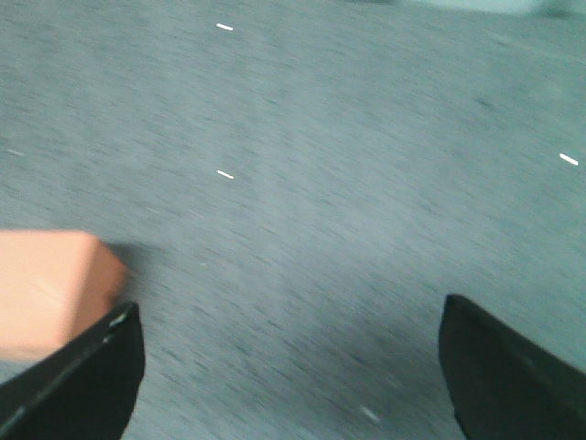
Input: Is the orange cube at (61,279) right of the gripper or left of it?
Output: left
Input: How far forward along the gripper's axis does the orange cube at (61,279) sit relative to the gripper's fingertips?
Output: 10.7 cm ahead.
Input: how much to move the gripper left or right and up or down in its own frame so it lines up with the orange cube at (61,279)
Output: It's 12.1 cm left and 4.4 cm down.
